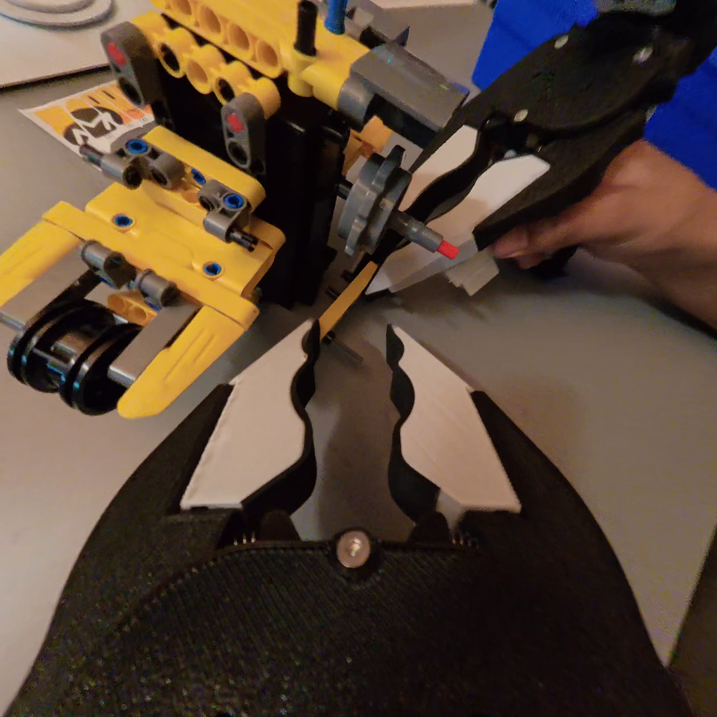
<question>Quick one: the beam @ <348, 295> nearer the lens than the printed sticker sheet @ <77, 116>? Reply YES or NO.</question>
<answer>YES.</answer>
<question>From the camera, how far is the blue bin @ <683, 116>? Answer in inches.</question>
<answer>Approximately 9.2 in.</answer>
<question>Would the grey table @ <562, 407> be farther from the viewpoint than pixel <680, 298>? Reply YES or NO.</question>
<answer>NO.</answer>
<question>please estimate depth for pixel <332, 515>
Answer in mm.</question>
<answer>Approximately 145 mm.</answer>
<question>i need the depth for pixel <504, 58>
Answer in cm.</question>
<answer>Approximately 30.2 cm.</answer>
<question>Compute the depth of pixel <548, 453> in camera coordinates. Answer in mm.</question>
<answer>Approximately 182 mm.</answer>
